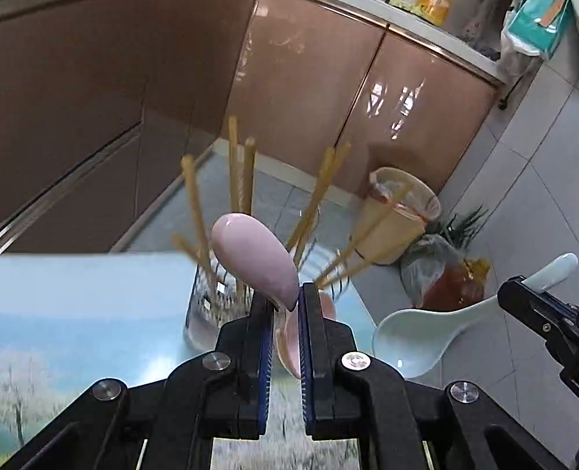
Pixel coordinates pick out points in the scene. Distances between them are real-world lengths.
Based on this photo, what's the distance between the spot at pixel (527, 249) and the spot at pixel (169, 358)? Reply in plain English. That's roughly 938 mm.
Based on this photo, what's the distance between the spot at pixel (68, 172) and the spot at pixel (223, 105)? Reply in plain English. That's roughly 833 mm.
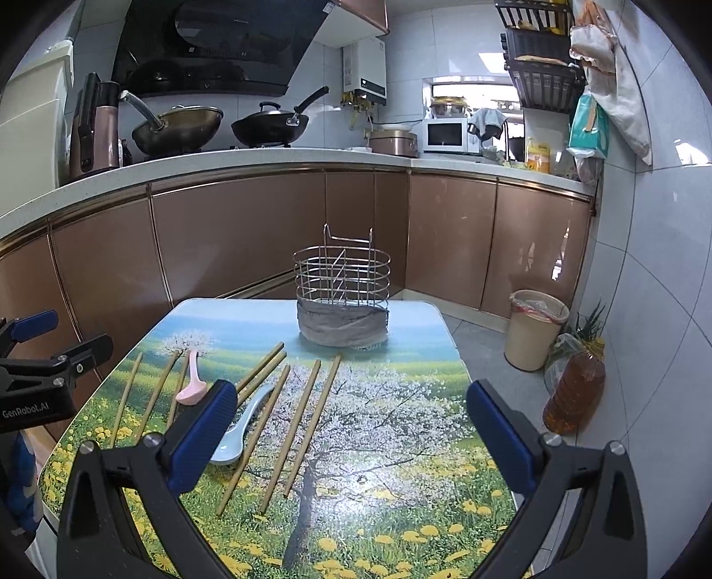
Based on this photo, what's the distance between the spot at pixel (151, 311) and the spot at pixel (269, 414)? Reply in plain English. That's roughly 450 mm.
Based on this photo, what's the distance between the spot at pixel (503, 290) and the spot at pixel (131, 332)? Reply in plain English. That's roughly 1412 mm.
